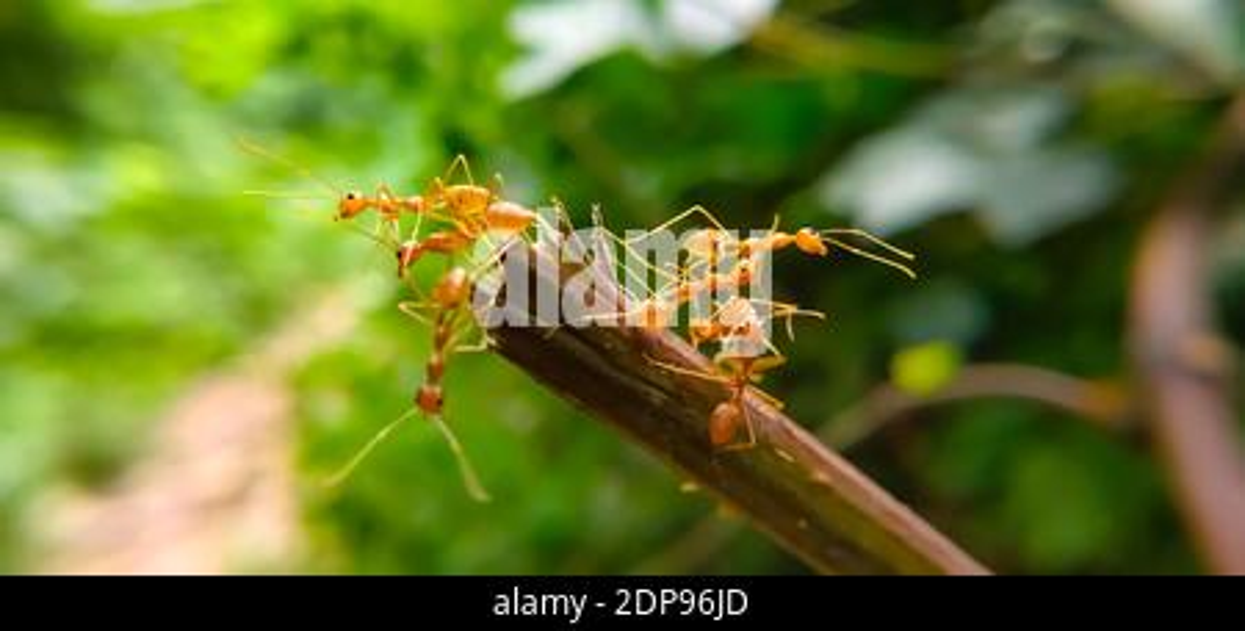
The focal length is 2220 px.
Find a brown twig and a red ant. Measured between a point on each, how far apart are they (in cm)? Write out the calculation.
Brown twig: pixel (742, 480), depth ≈ 9.0 cm
Red ant: pixel (776, 242), depth ≈ 10.6 cm
Gap in the image plane ≈ 1.0 cm
Depth gap = 10.6 − 9.0 = 1.6 cm
Total distance = √(gap in the image plane² + depth gap²) = √(1.0² + 1.6²) = 1.9 cm
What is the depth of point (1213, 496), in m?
0.14
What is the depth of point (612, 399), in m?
0.09
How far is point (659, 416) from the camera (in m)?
0.09
